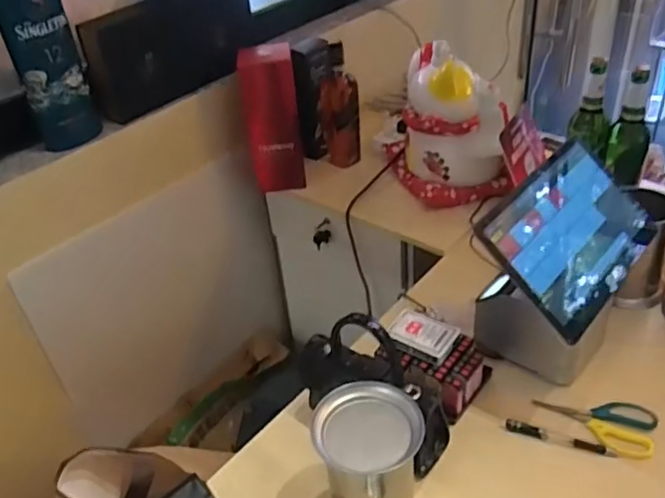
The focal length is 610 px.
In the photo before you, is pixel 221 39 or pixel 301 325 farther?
pixel 301 325

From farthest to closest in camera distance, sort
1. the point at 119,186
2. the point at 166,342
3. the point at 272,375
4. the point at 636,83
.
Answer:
the point at 272,375
the point at 166,342
the point at 119,186
the point at 636,83

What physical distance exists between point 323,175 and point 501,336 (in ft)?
2.134

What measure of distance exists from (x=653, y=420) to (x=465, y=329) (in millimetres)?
276

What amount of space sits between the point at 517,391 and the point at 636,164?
1.590ft

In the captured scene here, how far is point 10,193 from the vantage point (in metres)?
0.972

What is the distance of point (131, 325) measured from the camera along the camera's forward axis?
1221 millimetres

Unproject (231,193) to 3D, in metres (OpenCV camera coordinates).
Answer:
(-0.225, -0.123, 1.355)

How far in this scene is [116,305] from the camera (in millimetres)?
1190

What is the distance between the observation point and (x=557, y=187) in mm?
794

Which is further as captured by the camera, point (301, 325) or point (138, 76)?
point (301, 325)

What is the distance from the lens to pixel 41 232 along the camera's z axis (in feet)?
3.403

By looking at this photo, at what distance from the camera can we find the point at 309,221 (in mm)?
1439

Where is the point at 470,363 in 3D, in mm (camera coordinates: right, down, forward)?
(183, 152, 819)

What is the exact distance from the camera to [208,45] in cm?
119.2

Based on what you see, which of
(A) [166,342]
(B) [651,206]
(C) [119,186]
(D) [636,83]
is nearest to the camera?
(B) [651,206]

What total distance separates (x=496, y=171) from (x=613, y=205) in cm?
39.9

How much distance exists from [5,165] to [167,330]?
47.3 centimetres

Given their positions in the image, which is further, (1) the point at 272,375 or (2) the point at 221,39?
(1) the point at 272,375

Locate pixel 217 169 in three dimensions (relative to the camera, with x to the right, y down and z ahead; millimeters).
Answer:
(-248, -171, 1311)

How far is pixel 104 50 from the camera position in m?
1.034

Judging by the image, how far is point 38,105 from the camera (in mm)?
982

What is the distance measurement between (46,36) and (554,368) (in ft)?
2.994
